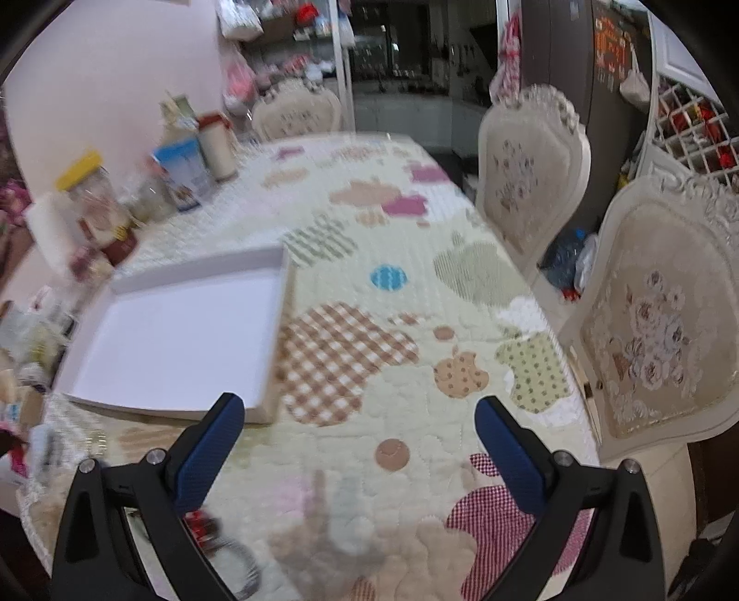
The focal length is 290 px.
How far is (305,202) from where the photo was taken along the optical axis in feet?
1.543

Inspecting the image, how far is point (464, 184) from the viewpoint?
2.075 meters

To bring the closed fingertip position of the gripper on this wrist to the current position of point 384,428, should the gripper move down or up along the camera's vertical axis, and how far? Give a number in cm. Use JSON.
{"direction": "down", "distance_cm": 5.0}

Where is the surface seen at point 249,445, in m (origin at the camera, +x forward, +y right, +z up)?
(0.203, -0.087, -0.106)

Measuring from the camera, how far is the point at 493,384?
0.724ft

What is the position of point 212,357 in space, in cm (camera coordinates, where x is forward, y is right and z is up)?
(26.1, -14.7, -4.2)

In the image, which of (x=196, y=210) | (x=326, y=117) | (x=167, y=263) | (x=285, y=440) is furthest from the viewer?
(x=326, y=117)

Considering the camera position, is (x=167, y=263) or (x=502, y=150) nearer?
(x=167, y=263)

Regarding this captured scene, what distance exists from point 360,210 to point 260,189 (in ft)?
0.865

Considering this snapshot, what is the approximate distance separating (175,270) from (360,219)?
283 mm

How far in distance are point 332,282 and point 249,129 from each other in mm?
1368

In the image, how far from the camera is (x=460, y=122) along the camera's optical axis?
2324mm

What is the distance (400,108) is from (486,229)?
3.064m

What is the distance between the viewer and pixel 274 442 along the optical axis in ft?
0.672

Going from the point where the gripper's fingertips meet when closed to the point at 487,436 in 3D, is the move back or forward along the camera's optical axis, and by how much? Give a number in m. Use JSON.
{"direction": "back", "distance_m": 0.034}

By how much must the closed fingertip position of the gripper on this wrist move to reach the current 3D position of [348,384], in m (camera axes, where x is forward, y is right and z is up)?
(0.107, -0.008, -0.021)

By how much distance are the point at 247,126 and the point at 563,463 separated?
164.5 cm

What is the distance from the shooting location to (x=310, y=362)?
25.2 centimetres

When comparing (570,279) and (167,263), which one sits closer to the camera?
(167,263)

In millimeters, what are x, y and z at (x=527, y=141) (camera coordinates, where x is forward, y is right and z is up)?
(556, 465, 475)

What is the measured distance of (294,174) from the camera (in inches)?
22.98

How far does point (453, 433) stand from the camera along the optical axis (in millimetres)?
198

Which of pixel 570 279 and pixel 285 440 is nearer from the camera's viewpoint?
pixel 285 440

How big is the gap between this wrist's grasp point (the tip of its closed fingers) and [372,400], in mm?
101

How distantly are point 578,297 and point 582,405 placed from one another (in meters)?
1.479

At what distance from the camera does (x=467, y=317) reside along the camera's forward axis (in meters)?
0.272

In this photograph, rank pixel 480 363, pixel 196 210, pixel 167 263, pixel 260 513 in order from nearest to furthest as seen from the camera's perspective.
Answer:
pixel 260 513, pixel 480 363, pixel 167 263, pixel 196 210
